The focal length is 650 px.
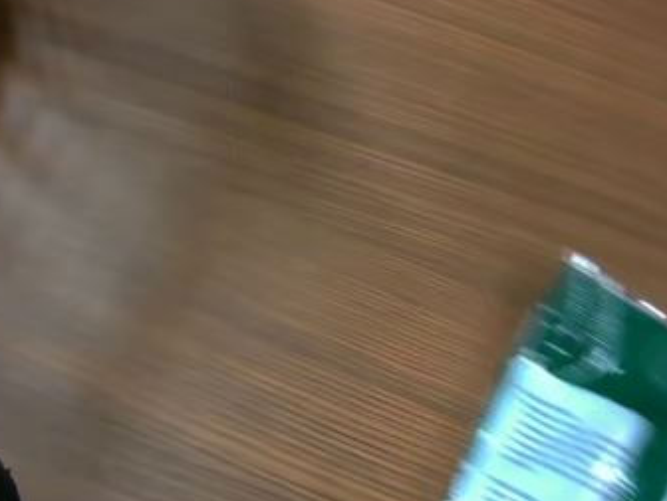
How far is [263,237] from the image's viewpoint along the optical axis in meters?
0.264

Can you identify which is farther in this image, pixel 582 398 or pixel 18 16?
pixel 18 16

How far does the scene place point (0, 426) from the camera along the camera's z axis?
0.244 meters

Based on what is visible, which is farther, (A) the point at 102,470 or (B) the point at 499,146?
(B) the point at 499,146

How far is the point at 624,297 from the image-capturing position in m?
0.251

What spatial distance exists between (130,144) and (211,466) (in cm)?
13.5

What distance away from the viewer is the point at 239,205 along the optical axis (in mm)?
267

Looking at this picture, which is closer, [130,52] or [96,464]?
[96,464]

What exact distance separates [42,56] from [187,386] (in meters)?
0.155

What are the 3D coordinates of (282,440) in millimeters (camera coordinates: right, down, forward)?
(-19, 72, 245)

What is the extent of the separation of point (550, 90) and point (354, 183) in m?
0.098

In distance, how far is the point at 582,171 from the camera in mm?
274

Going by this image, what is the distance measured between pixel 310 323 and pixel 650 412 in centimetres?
13.5

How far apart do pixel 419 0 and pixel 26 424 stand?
0.789 feet

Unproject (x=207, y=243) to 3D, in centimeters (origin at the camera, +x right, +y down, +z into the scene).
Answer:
(-5.1, -0.3, 26.2)

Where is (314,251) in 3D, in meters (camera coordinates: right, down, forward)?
(-0.007, 0.001, 0.263)

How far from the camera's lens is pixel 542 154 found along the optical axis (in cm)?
27.5

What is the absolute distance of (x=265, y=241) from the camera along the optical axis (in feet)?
0.864

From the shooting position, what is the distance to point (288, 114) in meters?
0.277

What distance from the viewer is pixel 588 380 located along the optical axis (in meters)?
0.243

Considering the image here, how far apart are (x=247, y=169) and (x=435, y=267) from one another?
0.088 meters
